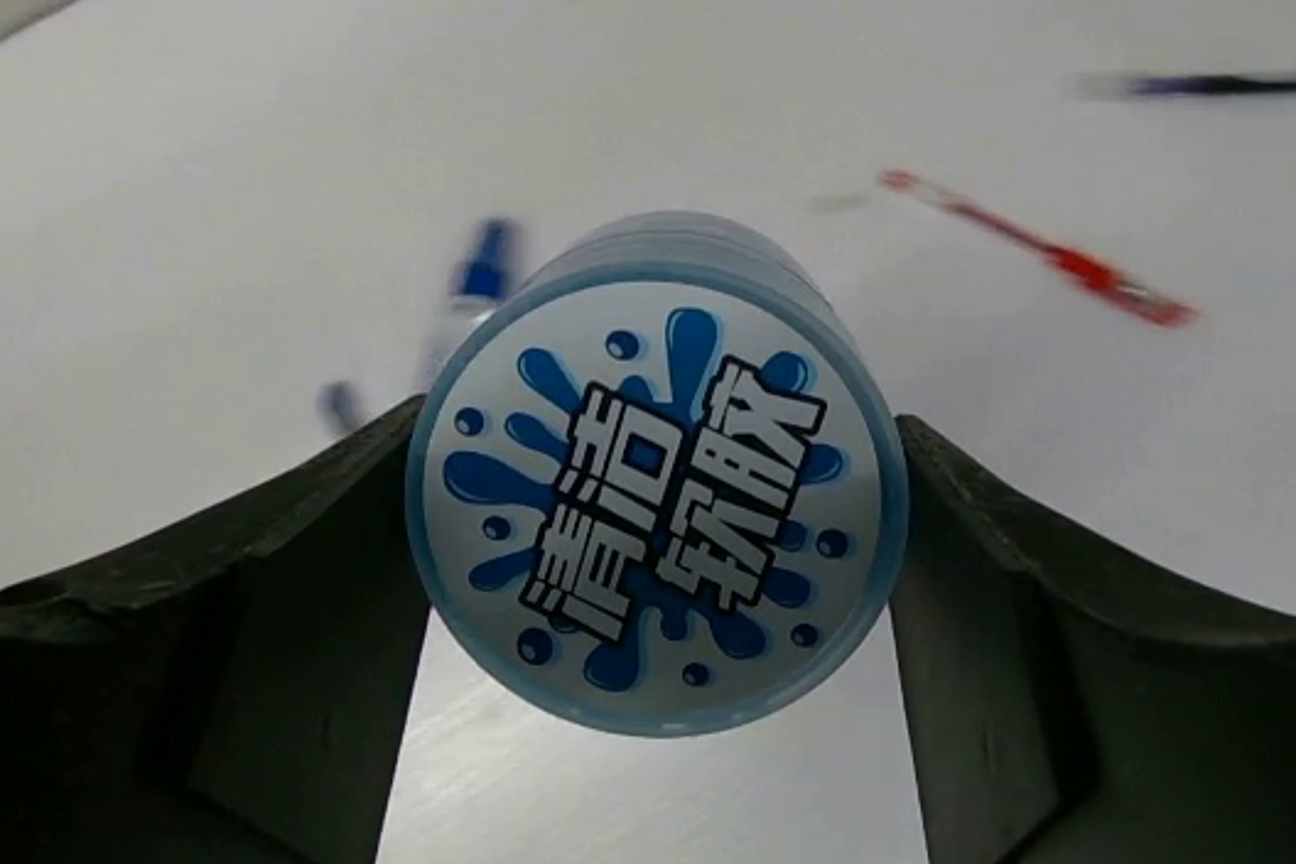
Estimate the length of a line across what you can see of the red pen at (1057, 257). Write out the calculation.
True size ≈ 15.3 cm
Opposite edges: (886, 172), (1185, 321)
Apparent size = sqrt((1185 - 886)^2 + (321 - 172)^2) = 334 px
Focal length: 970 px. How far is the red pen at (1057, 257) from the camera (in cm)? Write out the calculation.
Distance = focal length * true size / apparent size = 970 * 15.3 / 334 = 44.4 cm
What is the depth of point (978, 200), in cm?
45.6
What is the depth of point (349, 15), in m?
0.490
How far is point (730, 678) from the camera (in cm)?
12.4
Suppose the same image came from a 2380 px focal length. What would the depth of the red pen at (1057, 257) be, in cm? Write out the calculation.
Distance = focal length * true size / apparent size = 2380 * 15.3 / 334 = 109.0 cm
